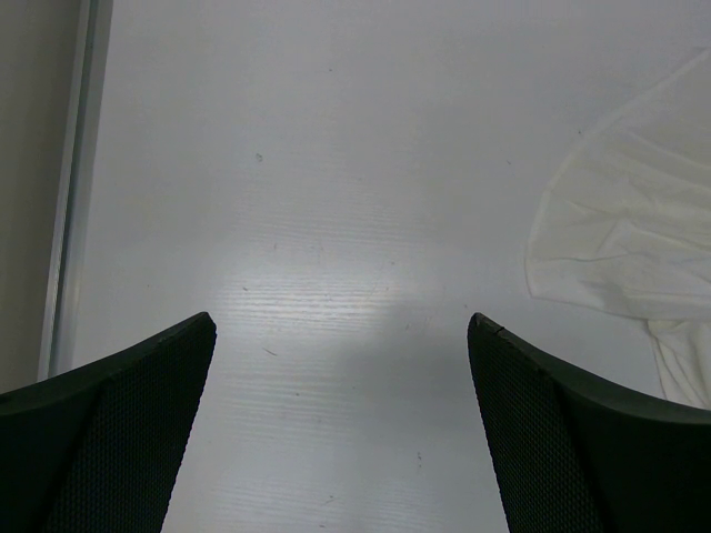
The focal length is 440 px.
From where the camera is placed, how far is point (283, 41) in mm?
398

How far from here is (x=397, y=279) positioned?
0.364 metres

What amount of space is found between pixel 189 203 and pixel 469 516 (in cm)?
34.8

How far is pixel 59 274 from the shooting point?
393mm

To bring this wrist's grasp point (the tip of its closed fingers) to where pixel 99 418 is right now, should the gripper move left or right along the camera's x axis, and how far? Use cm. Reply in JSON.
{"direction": "left", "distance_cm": 4.3}

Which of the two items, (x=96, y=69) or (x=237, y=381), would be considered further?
(x=96, y=69)

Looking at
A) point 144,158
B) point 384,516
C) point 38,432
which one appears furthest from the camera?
point 144,158

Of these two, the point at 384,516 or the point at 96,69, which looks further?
the point at 96,69

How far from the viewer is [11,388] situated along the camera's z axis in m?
0.378

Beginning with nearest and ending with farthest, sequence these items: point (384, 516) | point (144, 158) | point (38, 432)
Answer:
point (38, 432) → point (384, 516) → point (144, 158)

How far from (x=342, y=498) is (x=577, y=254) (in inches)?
10.75

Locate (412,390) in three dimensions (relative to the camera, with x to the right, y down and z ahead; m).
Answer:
(0.046, 0.097, 0.352)

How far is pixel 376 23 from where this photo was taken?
393mm

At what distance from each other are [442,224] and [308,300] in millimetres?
129

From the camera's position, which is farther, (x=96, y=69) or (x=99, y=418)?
(x=96, y=69)

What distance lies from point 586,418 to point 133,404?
90mm

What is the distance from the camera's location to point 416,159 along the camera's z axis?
0.375 meters

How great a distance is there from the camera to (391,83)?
0.385 m

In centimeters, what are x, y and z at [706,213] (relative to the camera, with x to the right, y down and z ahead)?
(28.5, -4.6, 35.1)

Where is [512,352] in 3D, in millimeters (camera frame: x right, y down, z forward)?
(38, 20, 106)

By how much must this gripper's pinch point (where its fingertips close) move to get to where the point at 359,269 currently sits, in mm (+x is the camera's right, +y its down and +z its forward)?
(9, -18, 218)

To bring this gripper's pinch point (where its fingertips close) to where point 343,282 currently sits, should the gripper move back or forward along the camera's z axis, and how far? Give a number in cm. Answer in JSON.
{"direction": "forward", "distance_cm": 21.7}

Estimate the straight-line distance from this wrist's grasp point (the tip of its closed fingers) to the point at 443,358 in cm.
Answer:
22.5

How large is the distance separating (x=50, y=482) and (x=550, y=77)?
0.426m

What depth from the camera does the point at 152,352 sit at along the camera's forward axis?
0.105m

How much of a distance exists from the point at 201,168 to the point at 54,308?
18.4 centimetres

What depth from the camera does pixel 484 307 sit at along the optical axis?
356 millimetres
